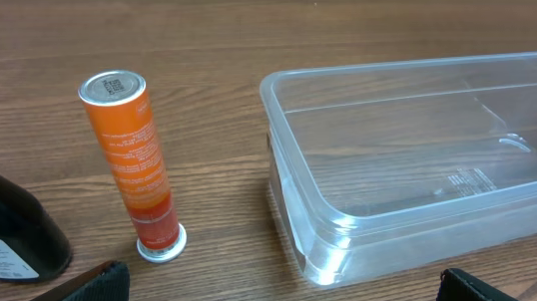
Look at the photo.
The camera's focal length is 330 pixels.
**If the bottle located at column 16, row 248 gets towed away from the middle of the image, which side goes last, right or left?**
Right.

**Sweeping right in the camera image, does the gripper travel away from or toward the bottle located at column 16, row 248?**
Away from.

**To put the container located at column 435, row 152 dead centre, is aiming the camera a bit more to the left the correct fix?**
No.

